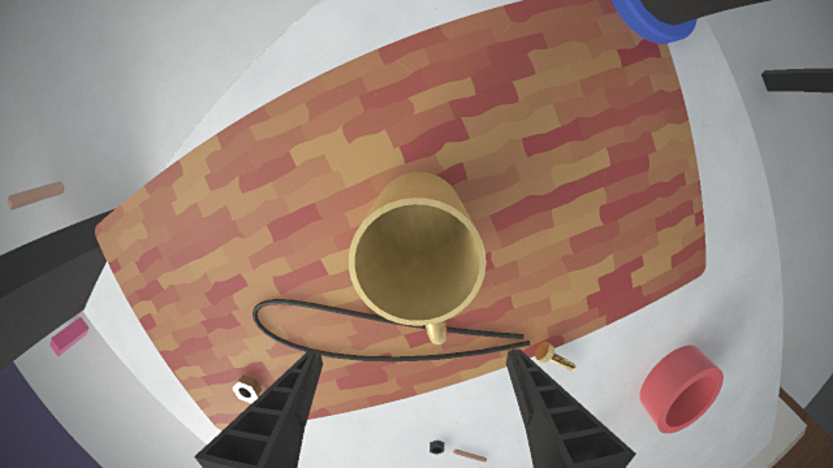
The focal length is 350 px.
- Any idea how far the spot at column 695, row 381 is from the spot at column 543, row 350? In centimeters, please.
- 24.8 cm
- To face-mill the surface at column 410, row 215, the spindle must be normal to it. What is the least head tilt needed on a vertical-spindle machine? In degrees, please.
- 0 deg
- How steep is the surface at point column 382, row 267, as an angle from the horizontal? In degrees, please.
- 90 deg
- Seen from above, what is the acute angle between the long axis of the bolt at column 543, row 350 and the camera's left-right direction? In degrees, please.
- 33 deg
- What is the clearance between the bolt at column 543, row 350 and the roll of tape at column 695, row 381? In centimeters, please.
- 11.8 cm
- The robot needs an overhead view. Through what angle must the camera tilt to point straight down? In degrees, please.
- 17 deg
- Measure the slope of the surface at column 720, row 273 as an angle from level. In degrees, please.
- 0 deg
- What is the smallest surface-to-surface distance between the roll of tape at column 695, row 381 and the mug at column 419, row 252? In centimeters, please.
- 27.0 cm
